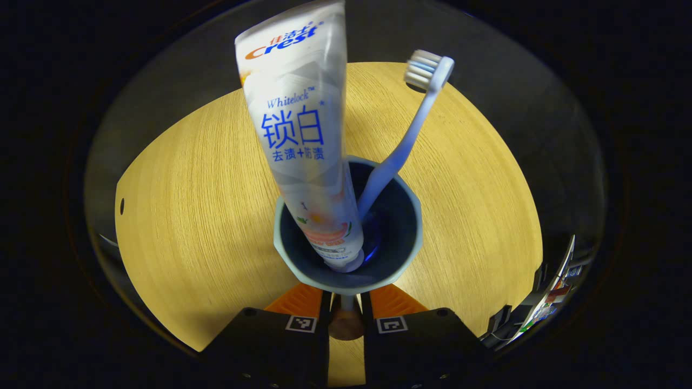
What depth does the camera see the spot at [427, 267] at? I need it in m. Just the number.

0.173

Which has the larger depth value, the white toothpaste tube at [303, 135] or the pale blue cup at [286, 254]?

pale blue cup

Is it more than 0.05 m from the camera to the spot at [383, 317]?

Yes.

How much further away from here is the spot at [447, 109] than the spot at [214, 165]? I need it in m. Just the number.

0.048

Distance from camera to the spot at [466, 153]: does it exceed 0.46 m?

No.

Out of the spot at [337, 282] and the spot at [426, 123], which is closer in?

spot at [337, 282]

